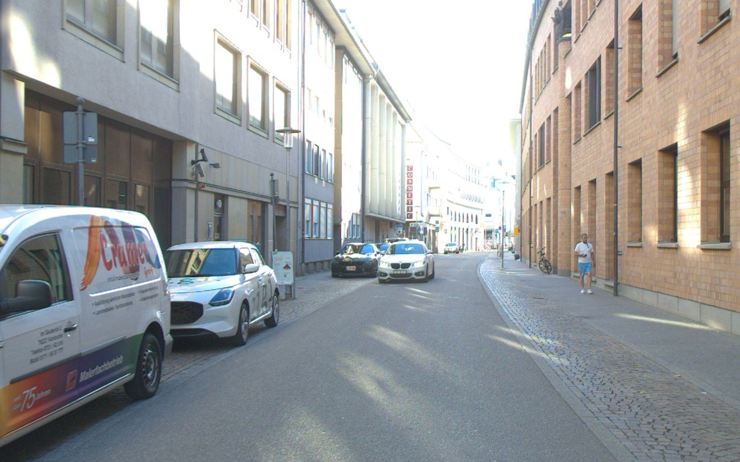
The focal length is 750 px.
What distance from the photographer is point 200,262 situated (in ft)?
41.6

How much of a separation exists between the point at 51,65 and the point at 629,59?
14490 millimetres

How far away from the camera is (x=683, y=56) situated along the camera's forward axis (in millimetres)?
15231

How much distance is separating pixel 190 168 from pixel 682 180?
1188cm

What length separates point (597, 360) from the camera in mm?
9385

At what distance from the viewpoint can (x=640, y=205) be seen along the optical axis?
1989 centimetres

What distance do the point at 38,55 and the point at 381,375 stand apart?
802cm

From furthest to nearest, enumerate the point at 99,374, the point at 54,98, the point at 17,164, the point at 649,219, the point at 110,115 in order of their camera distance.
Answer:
the point at 649,219 > the point at 110,115 > the point at 54,98 > the point at 17,164 > the point at 99,374

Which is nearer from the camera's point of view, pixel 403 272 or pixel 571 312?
pixel 571 312

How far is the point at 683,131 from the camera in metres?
15.2

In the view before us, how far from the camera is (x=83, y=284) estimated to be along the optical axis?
5.99 metres

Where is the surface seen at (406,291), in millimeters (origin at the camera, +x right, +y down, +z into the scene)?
(1042, 1635, 21076)

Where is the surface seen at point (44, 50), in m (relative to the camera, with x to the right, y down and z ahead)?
(-5.28, -2.80, 12.37)

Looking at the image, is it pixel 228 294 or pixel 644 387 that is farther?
pixel 228 294

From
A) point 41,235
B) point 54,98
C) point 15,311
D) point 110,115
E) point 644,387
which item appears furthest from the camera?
point 110,115

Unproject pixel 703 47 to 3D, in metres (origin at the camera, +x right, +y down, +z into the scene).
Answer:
(6.39, -3.35, 14.00)

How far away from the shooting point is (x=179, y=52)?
722 inches

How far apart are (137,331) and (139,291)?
364mm

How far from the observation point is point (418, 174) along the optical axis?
79780mm

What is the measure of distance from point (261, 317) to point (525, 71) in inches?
1651

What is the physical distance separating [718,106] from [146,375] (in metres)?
10.9

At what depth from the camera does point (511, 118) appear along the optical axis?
77.3m

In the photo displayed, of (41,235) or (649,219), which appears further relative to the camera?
(649,219)
